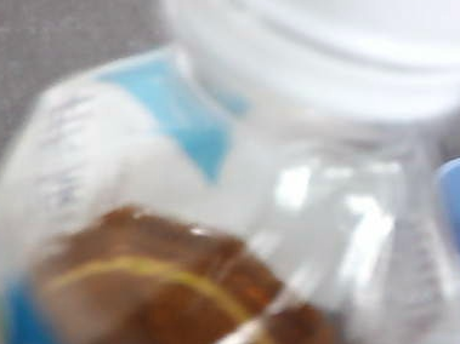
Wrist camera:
Aiming the tool tip at the bottle without moving forward requires 0.8 cm right and 1.9 cm down.
In the pointing direction, the distance still to close between the jaws and the bottle is 1.1 cm.
